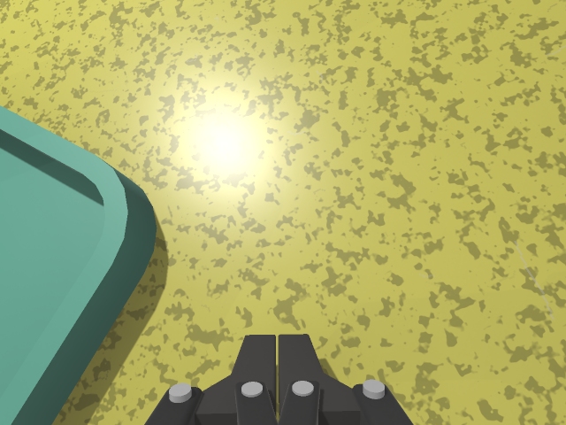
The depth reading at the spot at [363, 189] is 13.3 centimetres.
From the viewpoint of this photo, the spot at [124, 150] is 15.3 centimetres away.
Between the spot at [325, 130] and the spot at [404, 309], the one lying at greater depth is the spot at [325, 130].
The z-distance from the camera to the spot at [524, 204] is 12.4 centimetres.
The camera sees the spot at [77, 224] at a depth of 14.3 centimetres.
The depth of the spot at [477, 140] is 13.2 centimetres.
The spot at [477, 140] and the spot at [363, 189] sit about 4.2 centimetres from each other.
